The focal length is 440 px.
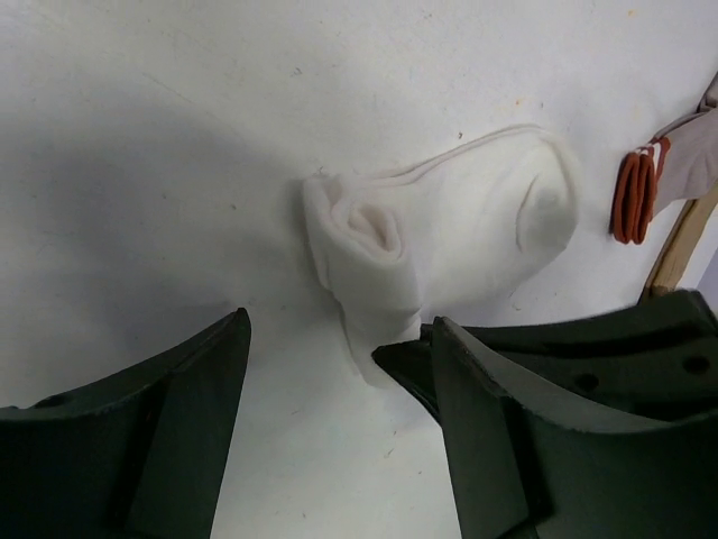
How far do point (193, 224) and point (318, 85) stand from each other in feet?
0.20

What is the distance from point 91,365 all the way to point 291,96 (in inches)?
4.13

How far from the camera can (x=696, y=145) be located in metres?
0.37

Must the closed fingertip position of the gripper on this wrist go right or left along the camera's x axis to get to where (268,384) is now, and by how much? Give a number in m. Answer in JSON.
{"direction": "left", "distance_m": 0.030}

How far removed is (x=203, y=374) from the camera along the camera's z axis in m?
0.11

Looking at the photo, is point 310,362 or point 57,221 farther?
point 310,362

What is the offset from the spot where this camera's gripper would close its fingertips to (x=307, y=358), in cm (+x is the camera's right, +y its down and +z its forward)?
(-1.5, 1.9, 4.0)

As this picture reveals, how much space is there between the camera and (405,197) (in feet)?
0.61

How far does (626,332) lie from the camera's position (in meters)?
0.16

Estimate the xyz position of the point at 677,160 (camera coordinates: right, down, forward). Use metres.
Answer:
(0.262, -0.092, 0.356)

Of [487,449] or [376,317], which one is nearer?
[487,449]

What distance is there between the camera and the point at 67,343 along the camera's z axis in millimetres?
127

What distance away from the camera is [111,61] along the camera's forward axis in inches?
4.31

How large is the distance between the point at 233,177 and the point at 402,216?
0.08 metres

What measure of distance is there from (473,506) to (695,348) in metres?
0.10

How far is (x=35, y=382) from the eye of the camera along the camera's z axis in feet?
0.41

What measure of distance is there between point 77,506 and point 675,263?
21.31 inches

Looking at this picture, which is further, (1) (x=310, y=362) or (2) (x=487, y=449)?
(1) (x=310, y=362)

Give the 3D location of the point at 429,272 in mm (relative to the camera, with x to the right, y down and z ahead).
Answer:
(35, 0, 218)

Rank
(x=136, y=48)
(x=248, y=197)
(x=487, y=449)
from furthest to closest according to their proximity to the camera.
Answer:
1. (x=248, y=197)
2. (x=136, y=48)
3. (x=487, y=449)

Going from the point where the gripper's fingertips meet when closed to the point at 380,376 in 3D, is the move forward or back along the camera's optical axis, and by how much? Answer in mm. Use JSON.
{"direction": "forward", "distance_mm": 68}

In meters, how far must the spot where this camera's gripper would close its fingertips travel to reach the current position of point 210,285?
0.05

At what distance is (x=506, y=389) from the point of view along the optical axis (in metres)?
0.09

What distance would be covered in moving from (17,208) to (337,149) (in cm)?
9.8

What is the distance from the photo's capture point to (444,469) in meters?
0.31

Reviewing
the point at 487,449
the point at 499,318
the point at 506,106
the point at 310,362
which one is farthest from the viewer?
the point at 499,318

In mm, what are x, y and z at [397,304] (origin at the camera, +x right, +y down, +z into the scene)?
(15, 12, 168)
